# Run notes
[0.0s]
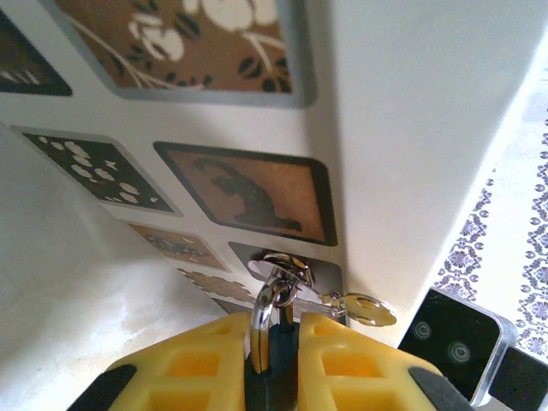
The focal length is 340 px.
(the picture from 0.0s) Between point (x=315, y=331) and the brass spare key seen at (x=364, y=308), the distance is 1.4 centimetres.
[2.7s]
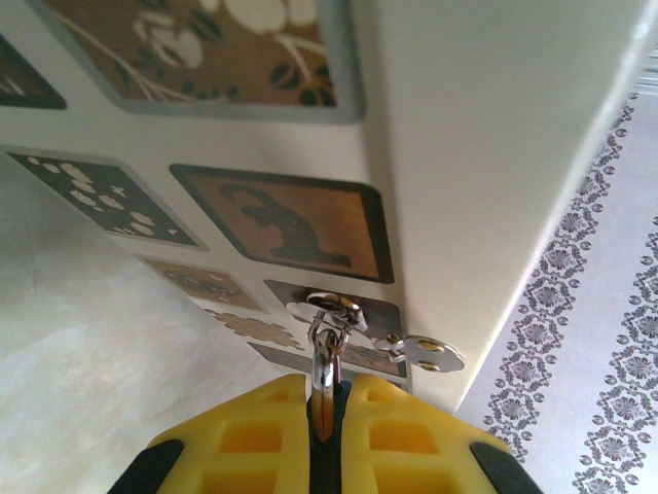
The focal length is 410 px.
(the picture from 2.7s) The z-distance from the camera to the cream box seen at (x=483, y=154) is 3.6 centimetres.
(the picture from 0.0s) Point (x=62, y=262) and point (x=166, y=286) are 4.8 centimetres apart.
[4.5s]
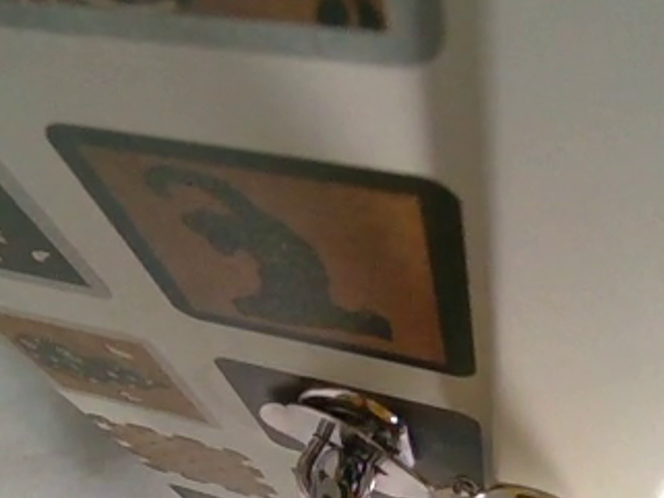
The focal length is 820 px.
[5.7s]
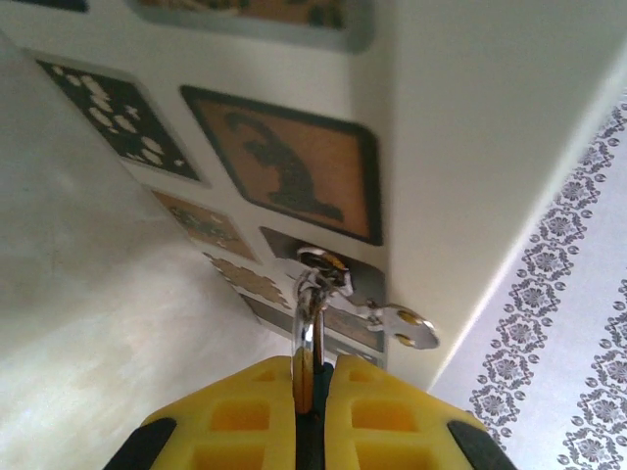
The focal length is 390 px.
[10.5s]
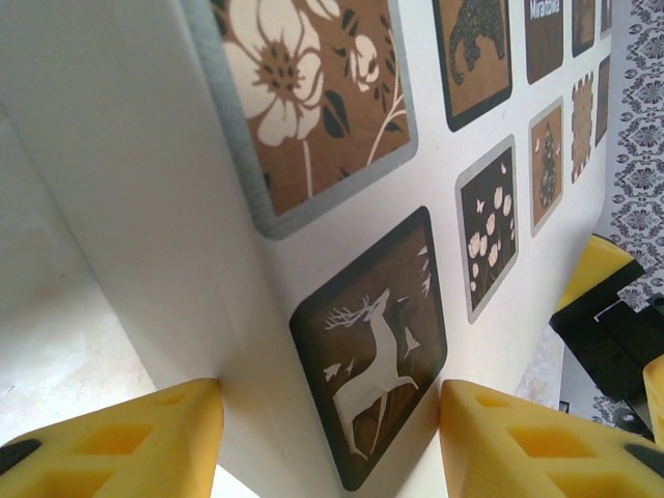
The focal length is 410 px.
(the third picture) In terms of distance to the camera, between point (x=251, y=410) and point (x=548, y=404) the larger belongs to point (x=251, y=410).
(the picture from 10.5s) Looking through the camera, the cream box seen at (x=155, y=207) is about 6.6 centimetres away.
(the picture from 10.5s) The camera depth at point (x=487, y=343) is 11.1 centimetres.
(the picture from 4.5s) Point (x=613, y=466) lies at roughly 6.9 centimetres from the camera.
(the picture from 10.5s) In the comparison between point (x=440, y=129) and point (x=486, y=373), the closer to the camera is point (x=440, y=129).
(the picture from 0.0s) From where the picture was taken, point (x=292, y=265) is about 8.0 centimetres away.
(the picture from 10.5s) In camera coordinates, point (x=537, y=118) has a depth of 12.4 centimetres.
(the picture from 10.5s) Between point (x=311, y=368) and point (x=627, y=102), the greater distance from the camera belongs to point (x=627, y=102).
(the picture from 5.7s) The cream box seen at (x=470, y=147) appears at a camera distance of 3.8 centimetres.
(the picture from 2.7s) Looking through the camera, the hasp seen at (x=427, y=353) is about 8.4 centimetres away.
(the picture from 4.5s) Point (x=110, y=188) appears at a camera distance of 5.8 centimetres.
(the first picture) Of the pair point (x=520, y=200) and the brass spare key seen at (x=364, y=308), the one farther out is point (x=520, y=200).
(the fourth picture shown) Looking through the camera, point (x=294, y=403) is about 7.2 centimetres away.
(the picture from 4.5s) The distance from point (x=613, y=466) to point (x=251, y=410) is 4.2 centimetres.
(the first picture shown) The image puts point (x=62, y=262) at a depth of 8.5 centimetres.
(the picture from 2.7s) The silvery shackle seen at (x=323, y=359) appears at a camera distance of 7.4 centimetres.
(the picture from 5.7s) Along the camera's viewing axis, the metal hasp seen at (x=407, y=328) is 8.1 centimetres out.
